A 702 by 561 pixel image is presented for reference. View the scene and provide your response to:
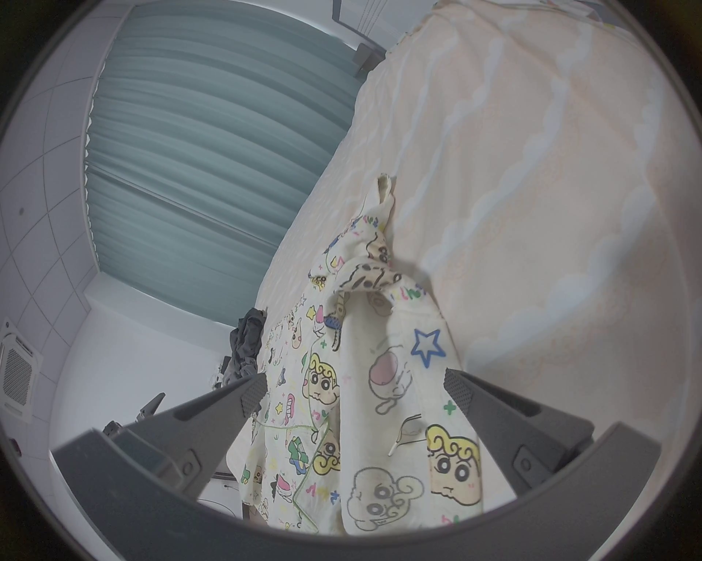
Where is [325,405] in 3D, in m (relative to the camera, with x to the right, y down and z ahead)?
(-0.025, 0.129, 0.174)

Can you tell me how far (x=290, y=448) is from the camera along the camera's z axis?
0.191m

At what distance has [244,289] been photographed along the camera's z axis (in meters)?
2.065

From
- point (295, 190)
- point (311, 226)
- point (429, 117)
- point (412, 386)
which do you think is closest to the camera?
point (412, 386)

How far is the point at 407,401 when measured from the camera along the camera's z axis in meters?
0.108

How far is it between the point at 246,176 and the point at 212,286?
1.413 metres

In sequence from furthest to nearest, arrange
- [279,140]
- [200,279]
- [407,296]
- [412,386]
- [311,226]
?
[200,279] → [279,140] → [311,226] → [407,296] → [412,386]

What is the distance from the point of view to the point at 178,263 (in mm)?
1665

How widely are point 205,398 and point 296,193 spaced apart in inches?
63.36

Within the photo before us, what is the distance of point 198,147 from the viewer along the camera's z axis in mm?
997

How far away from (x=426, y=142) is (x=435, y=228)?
106mm

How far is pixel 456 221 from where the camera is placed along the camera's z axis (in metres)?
0.122

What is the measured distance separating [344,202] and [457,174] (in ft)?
0.905

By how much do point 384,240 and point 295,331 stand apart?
23.8cm

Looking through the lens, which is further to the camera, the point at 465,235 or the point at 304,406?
the point at 304,406

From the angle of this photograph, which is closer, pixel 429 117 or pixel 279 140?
pixel 429 117

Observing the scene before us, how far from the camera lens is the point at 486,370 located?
77mm

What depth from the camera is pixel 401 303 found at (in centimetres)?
13.4

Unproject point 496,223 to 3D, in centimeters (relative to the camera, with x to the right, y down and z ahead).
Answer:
(8.6, -3.3, 9.2)

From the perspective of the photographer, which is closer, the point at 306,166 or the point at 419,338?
the point at 419,338

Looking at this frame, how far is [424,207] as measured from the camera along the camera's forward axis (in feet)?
0.519

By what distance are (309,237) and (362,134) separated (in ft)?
1.063

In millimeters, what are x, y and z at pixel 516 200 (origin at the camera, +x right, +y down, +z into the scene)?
(96, -47, 83)
